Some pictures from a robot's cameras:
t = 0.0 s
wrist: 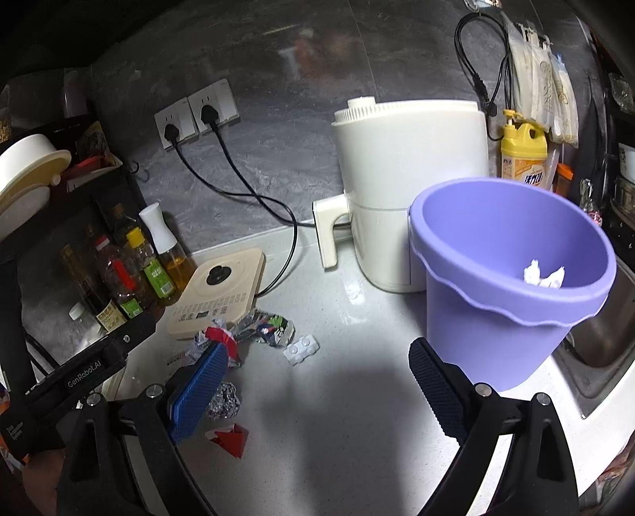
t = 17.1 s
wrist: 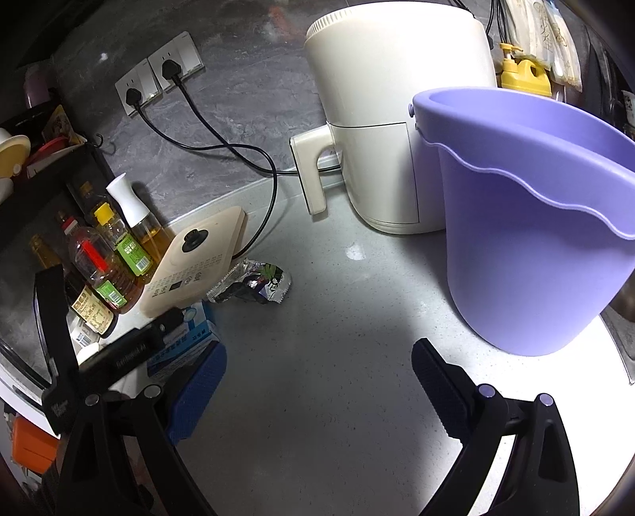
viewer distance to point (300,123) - 36.7 centimeters.
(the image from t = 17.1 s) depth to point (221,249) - 33.5 centimeters.
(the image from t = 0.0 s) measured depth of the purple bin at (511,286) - 9.7 centimeters.
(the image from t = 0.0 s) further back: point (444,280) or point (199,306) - Point (199,306).
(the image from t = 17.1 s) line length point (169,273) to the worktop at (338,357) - 30.9 centimeters.
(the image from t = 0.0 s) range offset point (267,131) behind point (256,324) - 9.1 centimeters.
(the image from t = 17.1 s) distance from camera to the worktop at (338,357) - 20.0 centimeters.
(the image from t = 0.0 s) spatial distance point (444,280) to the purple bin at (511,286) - 4.7 centimeters.
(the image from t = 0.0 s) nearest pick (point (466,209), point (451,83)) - Point (466,209).
